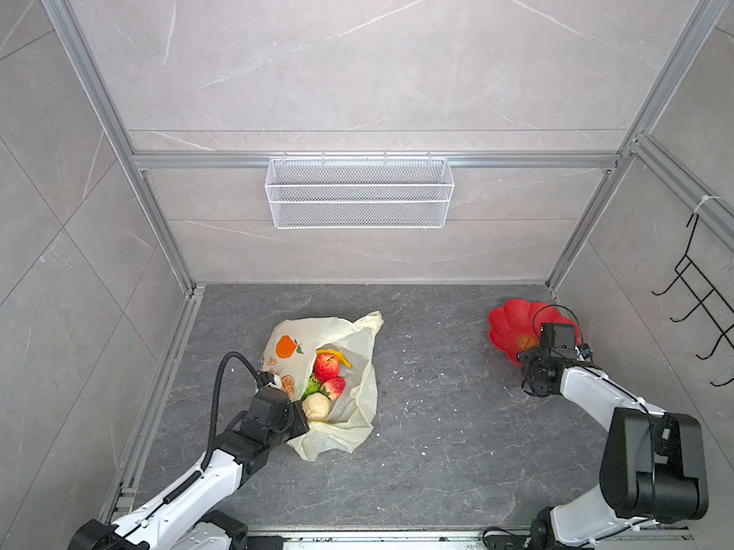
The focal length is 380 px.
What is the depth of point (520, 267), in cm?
121.9
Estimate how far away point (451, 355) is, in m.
1.058
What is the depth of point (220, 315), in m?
1.156
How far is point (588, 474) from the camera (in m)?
0.855
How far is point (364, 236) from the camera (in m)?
1.134
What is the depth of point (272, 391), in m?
0.685
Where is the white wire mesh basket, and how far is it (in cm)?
(333, 197), 95.4 cm
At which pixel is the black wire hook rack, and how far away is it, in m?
(720, 313), 0.720 m
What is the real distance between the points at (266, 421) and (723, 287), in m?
0.872
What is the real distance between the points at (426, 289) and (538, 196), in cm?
40.3
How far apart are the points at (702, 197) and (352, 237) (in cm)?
78.2
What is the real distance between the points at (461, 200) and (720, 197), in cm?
51.8
